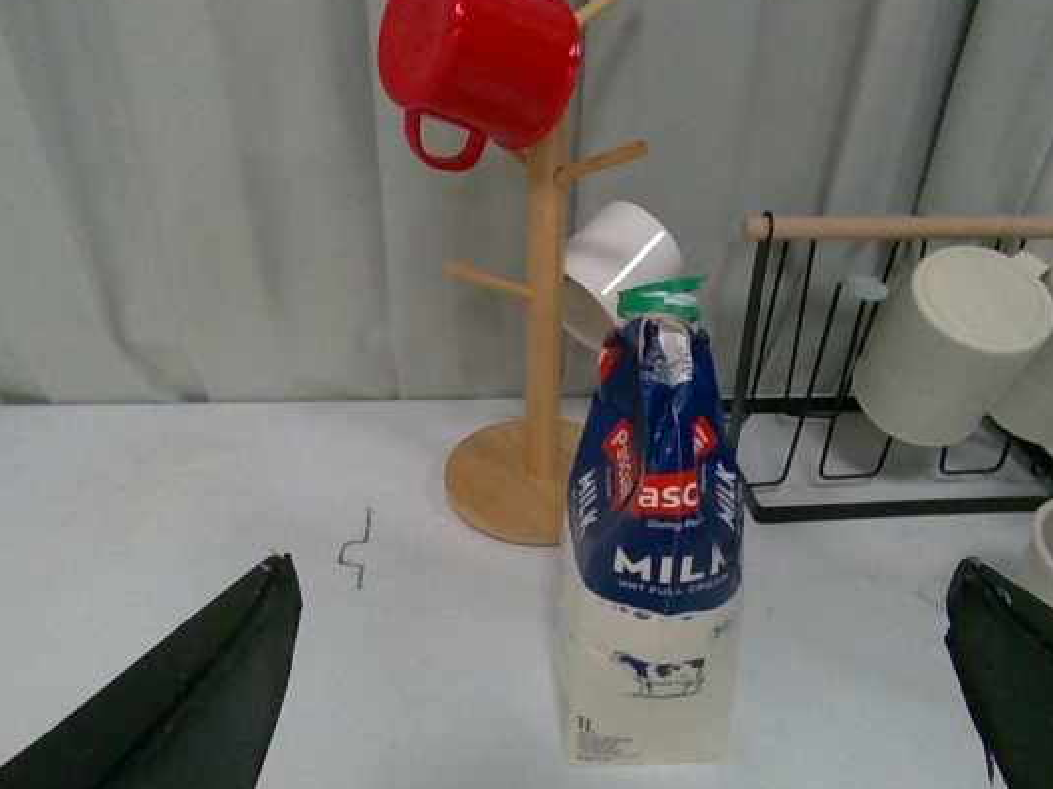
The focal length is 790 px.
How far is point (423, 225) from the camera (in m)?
0.51
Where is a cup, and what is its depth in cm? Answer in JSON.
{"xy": [958, 334], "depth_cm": 40.4}
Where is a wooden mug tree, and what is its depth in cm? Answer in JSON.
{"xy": [508, 472], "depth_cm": 51.7}
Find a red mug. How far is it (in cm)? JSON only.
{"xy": [478, 48], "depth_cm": 33.1}
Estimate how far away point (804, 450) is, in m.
0.56
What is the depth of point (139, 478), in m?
0.53
